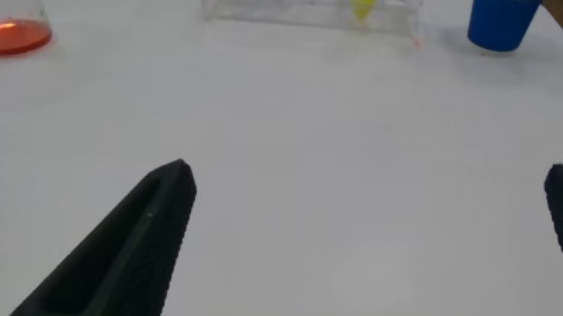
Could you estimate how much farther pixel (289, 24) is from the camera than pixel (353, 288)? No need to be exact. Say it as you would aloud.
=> twenty-seven centimetres
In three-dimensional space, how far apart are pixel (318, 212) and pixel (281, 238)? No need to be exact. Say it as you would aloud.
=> three centimetres
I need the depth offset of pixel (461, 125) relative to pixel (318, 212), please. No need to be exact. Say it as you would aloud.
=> eight centimetres
